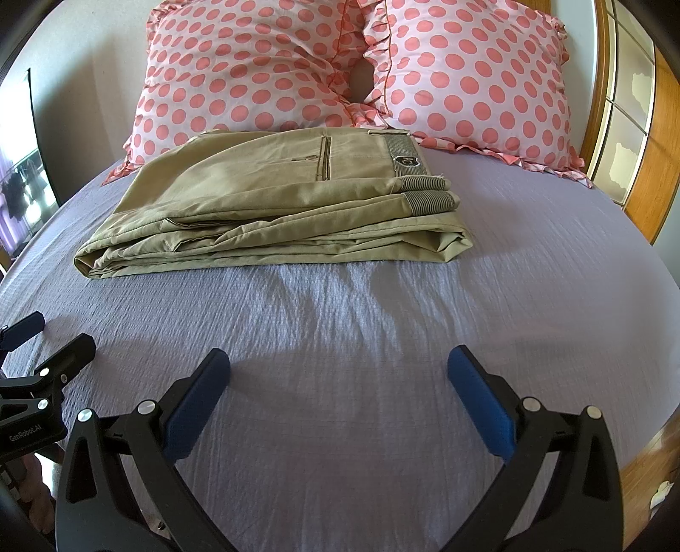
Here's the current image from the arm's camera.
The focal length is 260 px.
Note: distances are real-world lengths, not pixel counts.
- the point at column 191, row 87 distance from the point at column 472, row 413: 0.52 m.
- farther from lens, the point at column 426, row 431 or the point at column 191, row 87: The point at column 191, row 87.
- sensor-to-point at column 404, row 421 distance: 0.10 m.
